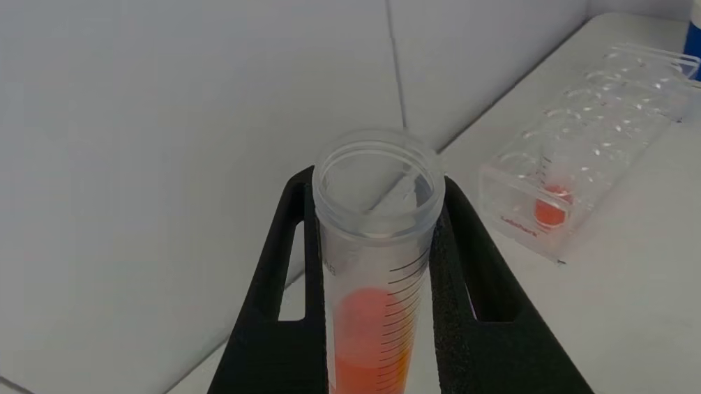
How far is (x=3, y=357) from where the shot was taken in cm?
29.0

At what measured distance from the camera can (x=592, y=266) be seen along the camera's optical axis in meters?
0.408

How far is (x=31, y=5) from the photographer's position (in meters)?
0.223

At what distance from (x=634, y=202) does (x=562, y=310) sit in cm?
13.9

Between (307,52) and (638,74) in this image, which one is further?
(638,74)

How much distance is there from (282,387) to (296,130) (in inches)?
12.93

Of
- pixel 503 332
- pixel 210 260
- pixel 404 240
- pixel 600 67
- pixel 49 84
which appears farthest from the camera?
pixel 600 67

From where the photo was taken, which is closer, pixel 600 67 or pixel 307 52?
pixel 307 52

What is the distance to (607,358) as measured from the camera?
1.179 feet

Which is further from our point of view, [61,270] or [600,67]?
[600,67]

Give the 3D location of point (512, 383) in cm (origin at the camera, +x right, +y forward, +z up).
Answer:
(2.4, 6.8, -2.8)

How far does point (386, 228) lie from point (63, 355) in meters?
0.327

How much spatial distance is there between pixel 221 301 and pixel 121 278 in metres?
0.105

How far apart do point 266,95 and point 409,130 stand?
19.7 cm

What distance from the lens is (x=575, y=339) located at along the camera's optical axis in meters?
0.372

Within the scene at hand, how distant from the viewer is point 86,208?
0.942 ft

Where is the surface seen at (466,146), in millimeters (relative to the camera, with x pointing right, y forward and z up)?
(137, 536, 59)

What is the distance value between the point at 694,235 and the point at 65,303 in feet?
1.691

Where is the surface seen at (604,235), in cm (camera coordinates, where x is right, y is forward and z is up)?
(23.5, 42.4, -3.5)

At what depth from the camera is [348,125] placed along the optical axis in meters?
0.424

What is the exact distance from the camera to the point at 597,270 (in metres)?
0.404

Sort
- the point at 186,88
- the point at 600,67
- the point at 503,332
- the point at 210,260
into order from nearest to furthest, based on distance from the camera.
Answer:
the point at 503,332 → the point at 186,88 → the point at 210,260 → the point at 600,67

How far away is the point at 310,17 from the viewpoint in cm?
34.2
